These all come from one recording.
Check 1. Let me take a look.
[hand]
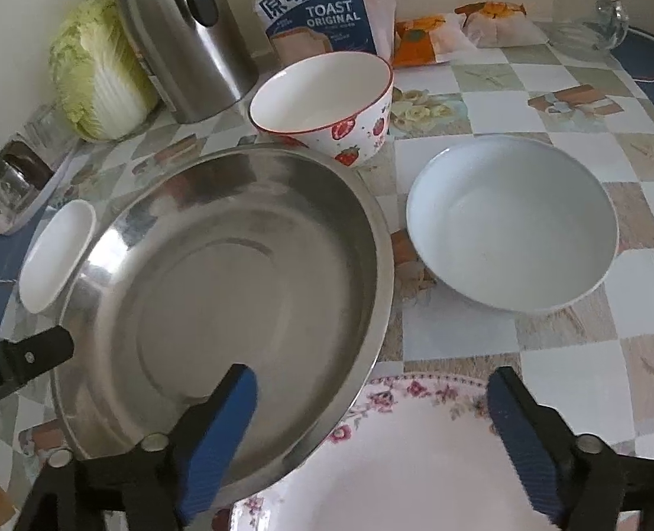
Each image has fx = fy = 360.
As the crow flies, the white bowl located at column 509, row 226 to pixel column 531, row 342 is 70mm.
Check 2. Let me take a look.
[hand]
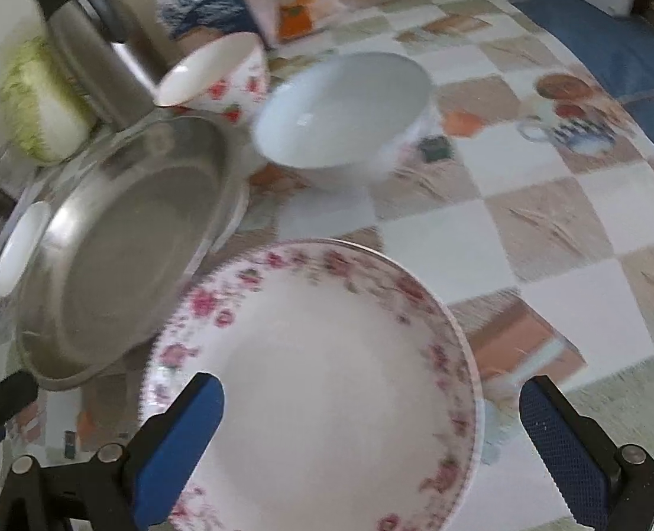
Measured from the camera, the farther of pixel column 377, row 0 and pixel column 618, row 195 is pixel column 377, row 0.
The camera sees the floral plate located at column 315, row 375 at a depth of 184mm.
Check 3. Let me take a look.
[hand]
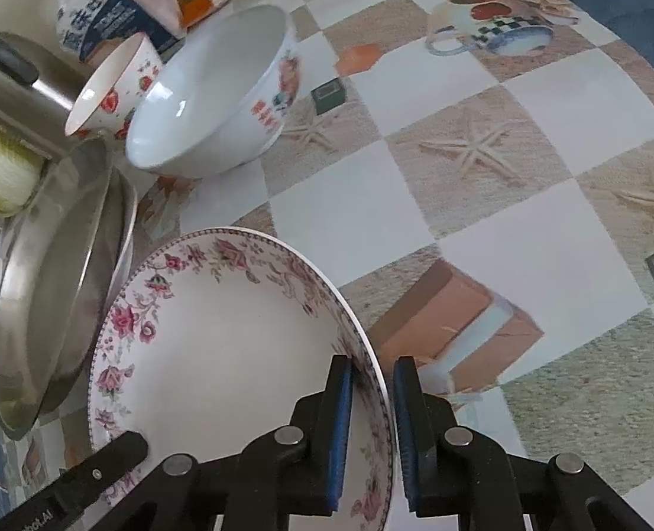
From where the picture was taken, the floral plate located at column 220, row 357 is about 162mm away.
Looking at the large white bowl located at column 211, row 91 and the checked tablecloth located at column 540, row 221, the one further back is the large white bowl.
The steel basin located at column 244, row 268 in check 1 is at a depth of 231mm.
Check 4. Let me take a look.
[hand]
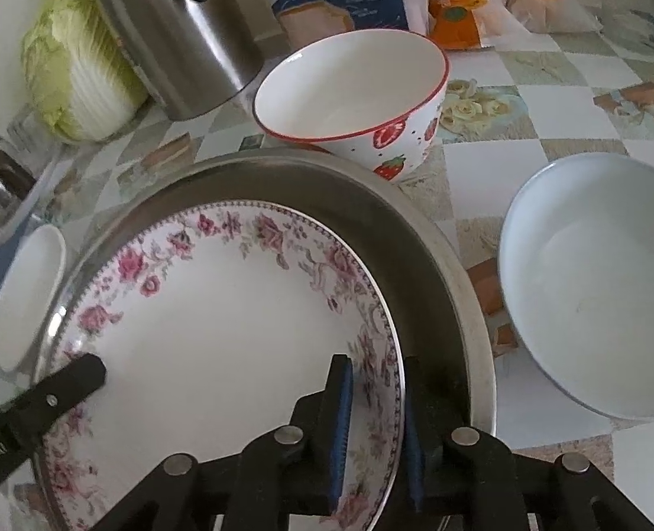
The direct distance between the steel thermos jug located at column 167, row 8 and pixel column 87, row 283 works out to 249mm.
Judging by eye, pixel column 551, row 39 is 252mm from the camera.
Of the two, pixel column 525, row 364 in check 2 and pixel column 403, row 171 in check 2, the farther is pixel column 403, row 171 in check 2.
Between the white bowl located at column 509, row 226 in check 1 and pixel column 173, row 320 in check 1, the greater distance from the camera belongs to pixel column 173, row 320 in check 1.
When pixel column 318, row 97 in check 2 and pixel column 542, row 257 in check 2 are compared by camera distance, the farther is pixel column 318, row 97 in check 2.
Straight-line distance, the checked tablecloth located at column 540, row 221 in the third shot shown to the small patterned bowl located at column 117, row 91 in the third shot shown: 298mm.
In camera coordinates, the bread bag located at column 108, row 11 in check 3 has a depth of 273mm.
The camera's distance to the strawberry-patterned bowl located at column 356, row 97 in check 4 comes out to 237mm.
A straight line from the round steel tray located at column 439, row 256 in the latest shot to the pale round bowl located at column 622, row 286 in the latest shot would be 94mm long.
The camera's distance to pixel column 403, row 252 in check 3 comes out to 146mm.
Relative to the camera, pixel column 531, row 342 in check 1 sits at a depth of 180mm.
